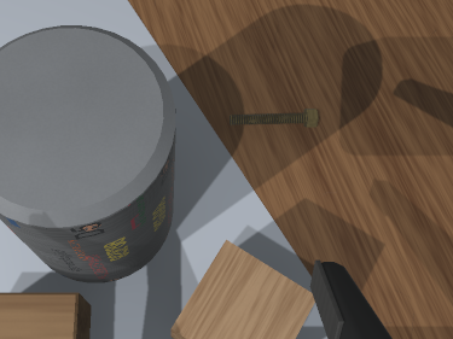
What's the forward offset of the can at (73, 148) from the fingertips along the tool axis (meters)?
0.072 m
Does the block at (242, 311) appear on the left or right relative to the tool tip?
right
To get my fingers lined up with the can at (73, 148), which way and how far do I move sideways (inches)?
left: 0.6 in
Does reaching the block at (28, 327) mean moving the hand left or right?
left
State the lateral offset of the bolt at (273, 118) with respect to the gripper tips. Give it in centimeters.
right: 7.5 cm
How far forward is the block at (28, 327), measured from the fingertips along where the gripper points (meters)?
0.075 m
